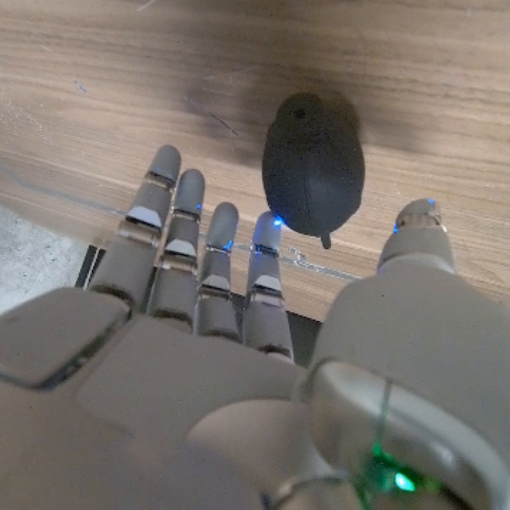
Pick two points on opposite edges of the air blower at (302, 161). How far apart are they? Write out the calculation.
True size ≈ 4.8 cm
Endpoints: (265, 140), (360, 194)
Apparent size = √((360 − 265)² + (194 − 140)²) = 109 px
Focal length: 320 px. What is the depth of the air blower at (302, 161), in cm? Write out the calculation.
Distance = focal length × true size ÷ apparent size = 320 × 4.8 ÷ 109 = 14.1 cm
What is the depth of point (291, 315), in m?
0.62
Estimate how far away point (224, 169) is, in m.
0.24
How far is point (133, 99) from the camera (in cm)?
20.5
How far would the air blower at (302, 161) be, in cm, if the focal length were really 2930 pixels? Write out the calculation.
Distance = focal length × true size ÷ apparent size = 2930 × 4.8 ÷ 109 = 129.0 cm
